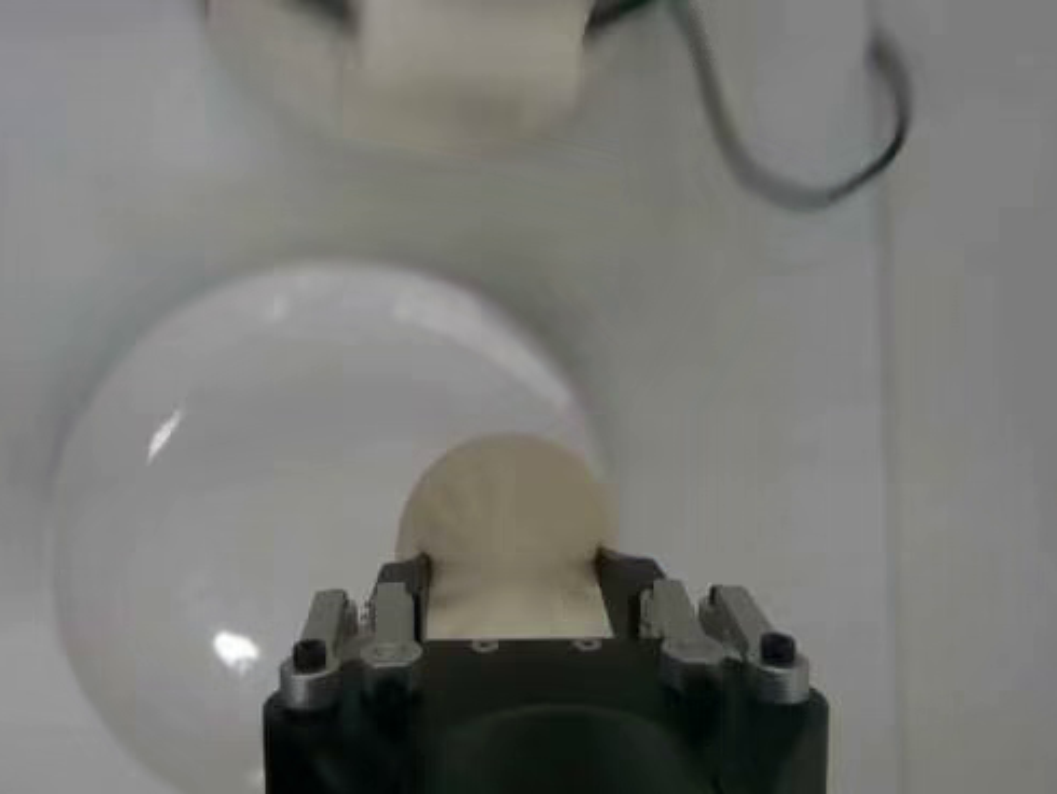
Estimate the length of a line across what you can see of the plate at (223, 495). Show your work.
Physical span ≈ 29.8 cm
Opposite edges: (83, 686), (464, 292)
Apparent span = √((464 - 83)² + (686 - 292)²) = 548 px
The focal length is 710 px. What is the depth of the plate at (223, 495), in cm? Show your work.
Distance from the camera = focal length × physical span / apparent span = 710 × 29.8 / 548 = 38.6 cm
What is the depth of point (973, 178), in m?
0.524
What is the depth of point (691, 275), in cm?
47.7
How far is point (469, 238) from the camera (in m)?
0.448
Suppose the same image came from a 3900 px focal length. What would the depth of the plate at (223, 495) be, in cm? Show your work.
Distance from the camera = focal length × physical span / apparent span = 3900 × 29.8 / 548 = 212.1 cm
